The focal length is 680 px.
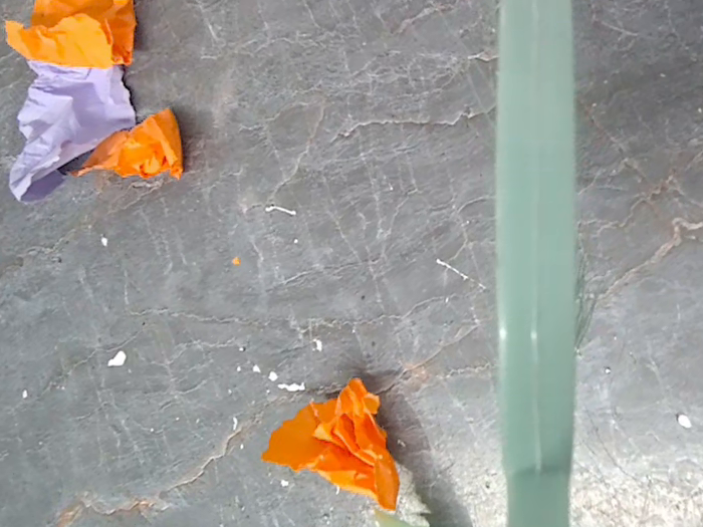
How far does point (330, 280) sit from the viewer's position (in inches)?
12.14

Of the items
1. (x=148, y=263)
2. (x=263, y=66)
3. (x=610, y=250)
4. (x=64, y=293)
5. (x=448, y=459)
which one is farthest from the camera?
(x=64, y=293)

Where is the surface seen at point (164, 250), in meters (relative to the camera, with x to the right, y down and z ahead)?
(-0.083, -0.008, 0.354)

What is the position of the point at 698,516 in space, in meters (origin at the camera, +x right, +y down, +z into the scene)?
(0.128, 0.089, 0.236)

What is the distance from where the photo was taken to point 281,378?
327 millimetres

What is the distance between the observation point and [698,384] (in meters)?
0.23

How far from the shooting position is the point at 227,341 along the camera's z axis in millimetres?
341

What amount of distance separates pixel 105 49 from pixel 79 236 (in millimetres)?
92

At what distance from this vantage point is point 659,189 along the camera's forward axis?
22.9 centimetres

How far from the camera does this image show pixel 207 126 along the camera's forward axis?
0.33 m

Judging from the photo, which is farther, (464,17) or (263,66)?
(263,66)

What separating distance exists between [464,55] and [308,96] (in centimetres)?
7.4

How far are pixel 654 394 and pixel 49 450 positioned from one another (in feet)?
1.01

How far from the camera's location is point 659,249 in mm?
232

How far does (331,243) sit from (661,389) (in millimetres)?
149

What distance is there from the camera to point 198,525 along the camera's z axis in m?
0.36

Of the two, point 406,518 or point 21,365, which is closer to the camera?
point 406,518
